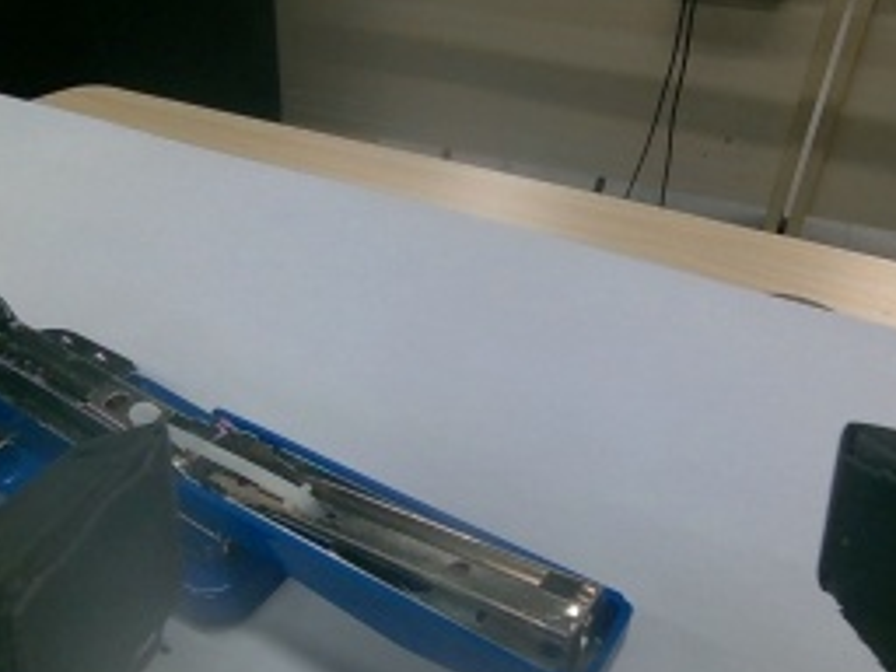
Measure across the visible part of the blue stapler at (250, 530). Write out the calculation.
Physical size ~ 4.7 cm
Endpoints: (206, 624), (293, 441)
Size in pixels = sqrt((293 - 206)**2 + (624 - 441)**2) = 203 px
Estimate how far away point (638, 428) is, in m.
0.236
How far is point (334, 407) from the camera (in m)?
0.245
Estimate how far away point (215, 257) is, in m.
0.322
